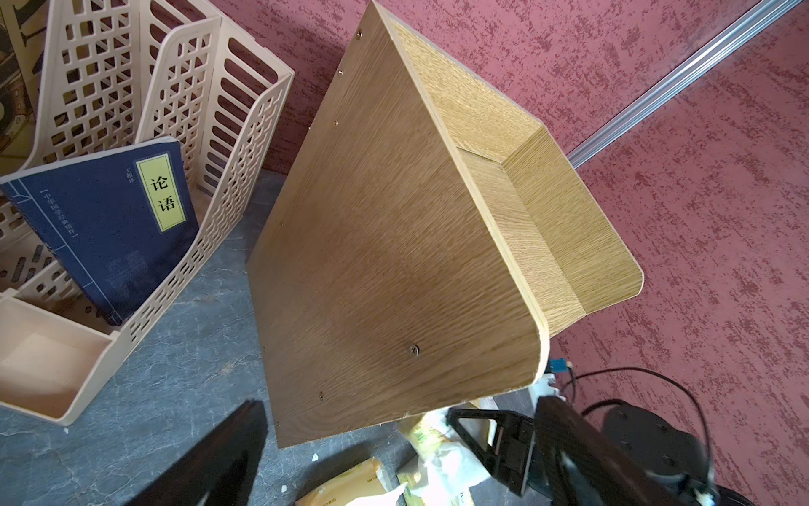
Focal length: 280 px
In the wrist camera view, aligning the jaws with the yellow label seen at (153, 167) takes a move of 10.5 in left and 1.0 in up.
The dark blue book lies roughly 14.3 in from the fingertips.
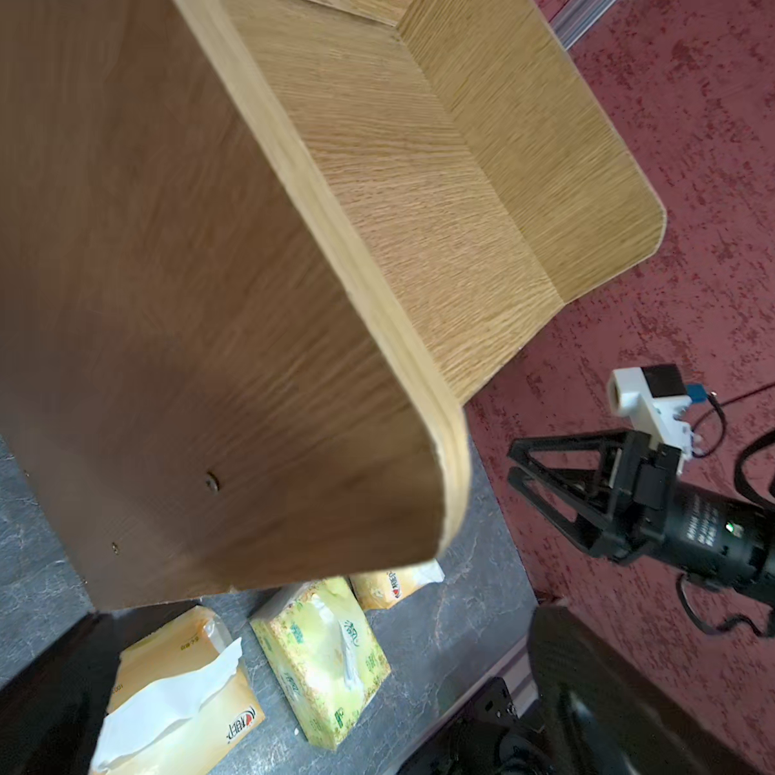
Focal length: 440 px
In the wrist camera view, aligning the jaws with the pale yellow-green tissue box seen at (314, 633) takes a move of 0.4 in left and 11.5 in down.
